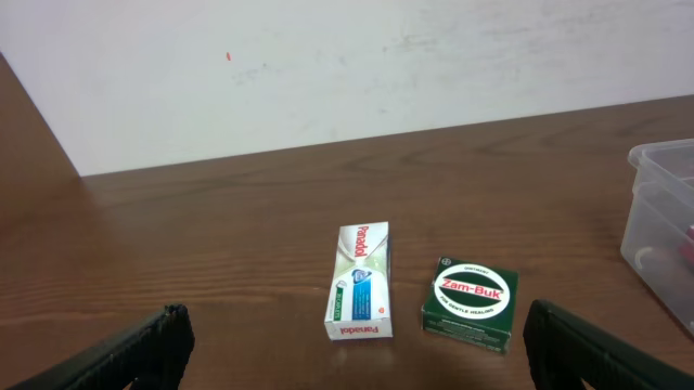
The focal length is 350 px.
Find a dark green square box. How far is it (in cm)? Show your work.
Pixel: (468, 308)
Opposite edges: (428, 295), (513, 313)
Span in the image = √((513 - 428)² + (313 - 295)²) = 87 px
True span ≈ 6.1 cm
Depth = focal length · true span / span in the image = 350 · 6.1 / 87 = 24.5 cm
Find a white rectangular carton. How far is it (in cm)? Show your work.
Pixel: (358, 313)
Opposite edges: (332, 281), (388, 280)
Span in the image = √((388 - 332)² + (281 - 280)²) = 56 px
True span ≈ 4.7 cm
Depth = focal length · true span / span in the image = 350 · 4.7 / 56 = 29.4 cm
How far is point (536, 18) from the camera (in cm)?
51.2
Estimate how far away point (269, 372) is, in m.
0.265
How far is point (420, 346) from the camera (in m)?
0.265
